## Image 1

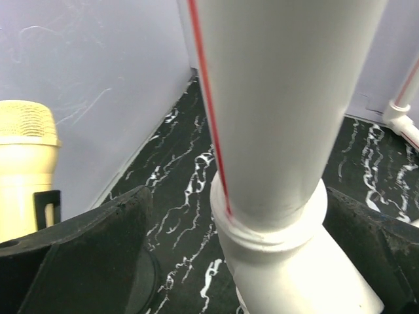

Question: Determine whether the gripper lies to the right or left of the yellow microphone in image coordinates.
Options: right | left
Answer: right

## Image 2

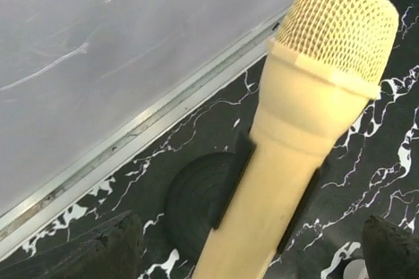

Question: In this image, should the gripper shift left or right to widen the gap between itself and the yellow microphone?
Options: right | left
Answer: left

